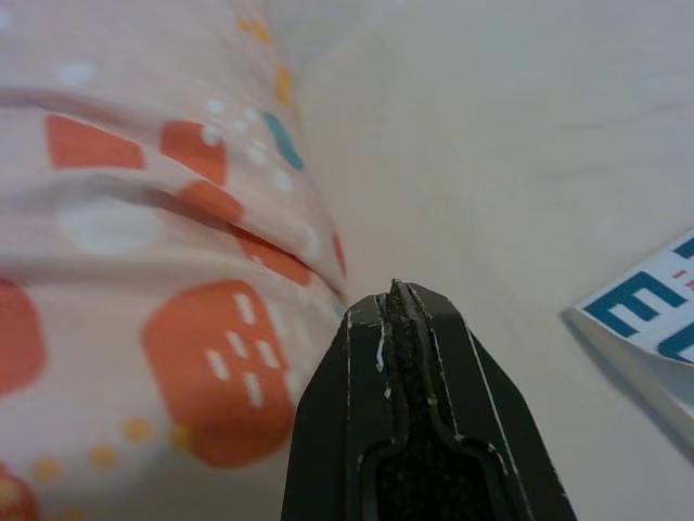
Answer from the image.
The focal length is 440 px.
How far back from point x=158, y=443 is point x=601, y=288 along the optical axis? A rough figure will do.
My estimate is 5 inches.

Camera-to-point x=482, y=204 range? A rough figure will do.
Roughly 10 inches from the viewpoint.

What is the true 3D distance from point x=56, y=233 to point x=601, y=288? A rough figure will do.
9 inches or so.

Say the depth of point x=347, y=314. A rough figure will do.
4 inches from the camera.

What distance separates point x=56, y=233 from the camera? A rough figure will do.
4 inches, roughly.

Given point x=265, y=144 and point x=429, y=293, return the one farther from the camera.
My answer is point x=265, y=144.

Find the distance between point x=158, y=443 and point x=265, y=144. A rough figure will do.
roughly 4 inches

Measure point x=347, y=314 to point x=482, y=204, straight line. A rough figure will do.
7 inches or so.

